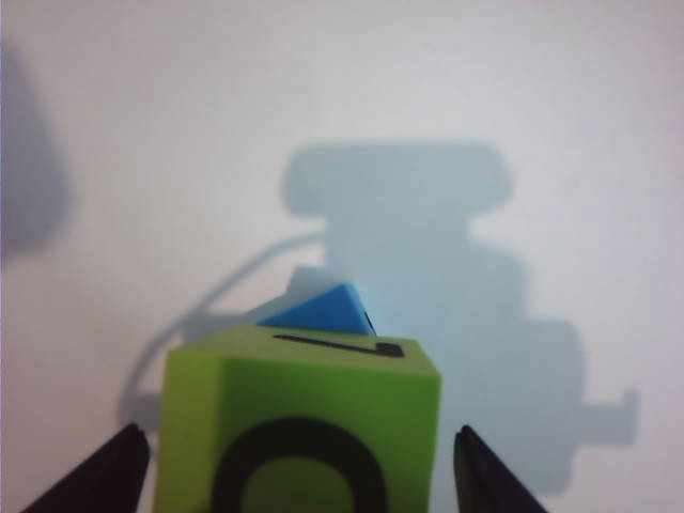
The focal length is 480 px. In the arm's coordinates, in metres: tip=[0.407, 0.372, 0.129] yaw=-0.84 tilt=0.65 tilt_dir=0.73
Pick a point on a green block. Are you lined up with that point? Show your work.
Green block: pixel (283, 419)
Going straight down, the gripper lands at: (302, 444)
Offset right in the image: about -0.003 m
Offset up in the image: about 0.008 m
Image right, in the arm's axes = (cos(yaw), sin(yaw)) = (cos(-0.84), sin(-0.84)) = (0.667, -0.745)
Image up, in the arm's axes = (-sin(yaw), cos(yaw)) = (0.745, 0.667)
Move = offset right * image right + offset up * image up = -0.003 * (0.667, -0.745) + 0.008 * (0.745, 0.667) = (0.004, 0.008) m
Goal = tip + move = (0.407, 0.372) + (0.004, 0.008) = (0.411, 0.380) m
Distance to move = sqrt(0.004^2 + 0.008^2) = 0.009 m
Lined up (within 0.02 m)? 0.009 < 0.02, so yes
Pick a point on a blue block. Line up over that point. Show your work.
Blue block: pixel (336, 310)
Going straight down, the gripper lands at: (302, 444)
Offset right in the image: about 0.004 m
Offset up in the image: about 0.025 m
Image right, in the arm's axes = (cos(yaw), sin(yaw)) = (cos(-0.84), sin(-0.84)) = (0.667, -0.745)
Image up, in the arm's axes = (-sin(yaw), cos(yaw)) = (0.745, 0.667)
Move = offset right * image right + offset up * image up = 0.004 * (0.667, -0.745) + 0.025 * (0.745, 0.667) = (0.021, 0.014) m
Goal = tip + move = (0.407, 0.372) + (0.021, 0.014) = (0.428, 0.386) m
Distance to move = sqrt(0.021^2 + 0.014^2) = 0.025 m
Lined up to begin with (within 0.02 m)? 0.025 >= 0.02, so no
